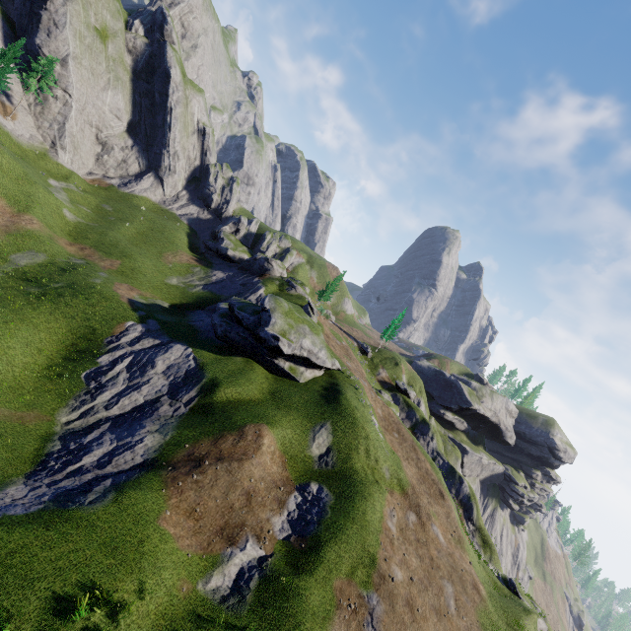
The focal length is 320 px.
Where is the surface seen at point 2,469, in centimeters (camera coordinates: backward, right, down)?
(-1838, -1823, 899)

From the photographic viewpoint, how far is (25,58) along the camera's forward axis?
175 feet

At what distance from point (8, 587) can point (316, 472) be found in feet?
62.2

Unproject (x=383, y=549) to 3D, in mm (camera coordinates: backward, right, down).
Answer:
(-21641, 4632, 16061)

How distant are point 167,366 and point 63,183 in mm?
43661

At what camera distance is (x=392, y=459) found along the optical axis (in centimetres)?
3142

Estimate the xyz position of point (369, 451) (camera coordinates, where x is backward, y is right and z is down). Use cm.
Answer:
(-3008, 512, 1292)

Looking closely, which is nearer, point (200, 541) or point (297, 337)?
point (200, 541)

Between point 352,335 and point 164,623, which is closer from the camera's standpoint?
point 164,623

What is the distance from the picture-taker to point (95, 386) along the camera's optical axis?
27.7 meters

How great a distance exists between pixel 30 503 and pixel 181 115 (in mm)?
74489

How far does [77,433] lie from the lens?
76.6 feet

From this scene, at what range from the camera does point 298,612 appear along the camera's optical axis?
51.8ft

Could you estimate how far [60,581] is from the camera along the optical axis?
12.8m

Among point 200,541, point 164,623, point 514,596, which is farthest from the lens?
point 514,596

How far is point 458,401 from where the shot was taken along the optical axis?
64.3 meters

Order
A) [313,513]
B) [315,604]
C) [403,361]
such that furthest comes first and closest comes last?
1. [403,361]
2. [313,513]
3. [315,604]

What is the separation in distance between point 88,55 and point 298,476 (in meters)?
78.5

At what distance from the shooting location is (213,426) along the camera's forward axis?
1014 inches

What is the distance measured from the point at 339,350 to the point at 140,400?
98.0 feet

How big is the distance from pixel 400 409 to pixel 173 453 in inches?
1476

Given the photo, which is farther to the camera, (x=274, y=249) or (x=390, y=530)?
(x=274, y=249)

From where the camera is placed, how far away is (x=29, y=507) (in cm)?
1541
